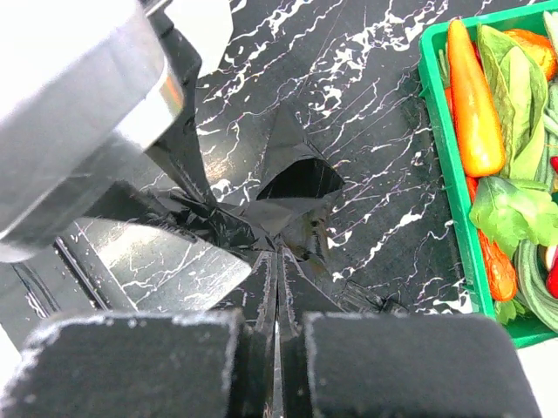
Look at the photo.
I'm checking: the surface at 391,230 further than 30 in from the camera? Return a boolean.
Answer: False
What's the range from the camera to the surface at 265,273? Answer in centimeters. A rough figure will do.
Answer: Approx. 11 cm.
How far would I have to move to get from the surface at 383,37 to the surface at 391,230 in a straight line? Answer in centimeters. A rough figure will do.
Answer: Approx. 26 cm.
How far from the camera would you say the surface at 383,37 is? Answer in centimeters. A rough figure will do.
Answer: Approx. 46 cm.
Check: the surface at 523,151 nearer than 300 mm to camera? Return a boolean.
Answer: False
